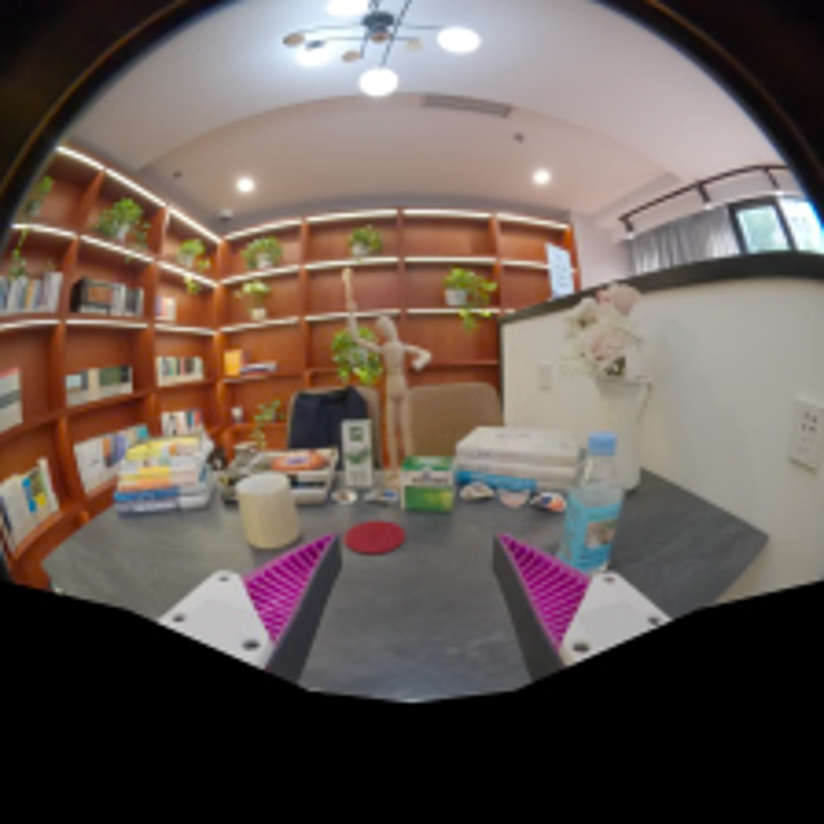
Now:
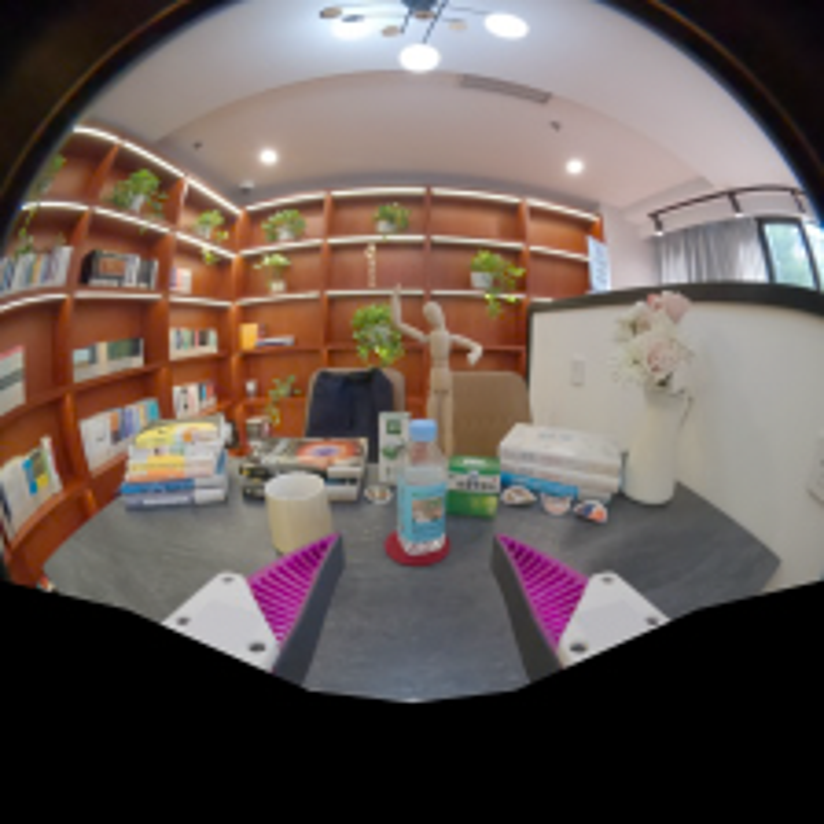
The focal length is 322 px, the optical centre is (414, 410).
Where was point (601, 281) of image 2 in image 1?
[561, 286]
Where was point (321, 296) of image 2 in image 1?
[301, 321]
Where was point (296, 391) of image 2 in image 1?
[280, 416]
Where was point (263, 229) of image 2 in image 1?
[242, 257]
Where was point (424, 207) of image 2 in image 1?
[397, 229]
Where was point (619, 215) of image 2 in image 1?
[590, 221]
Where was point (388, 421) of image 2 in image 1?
[351, 428]
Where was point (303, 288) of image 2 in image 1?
[283, 314]
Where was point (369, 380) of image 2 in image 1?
[344, 399]
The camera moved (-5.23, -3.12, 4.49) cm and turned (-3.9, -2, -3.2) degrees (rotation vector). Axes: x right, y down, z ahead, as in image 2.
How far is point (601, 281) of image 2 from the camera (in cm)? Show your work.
Match in image 1: (561, 286)
Lens distortion: too large to triangulate
Estimated depth ≈ 88.0 cm
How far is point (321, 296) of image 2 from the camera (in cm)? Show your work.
Match in image 1: (301, 321)
Lens distortion: too large to triangulate
Estimated depth ≈ 225.8 cm
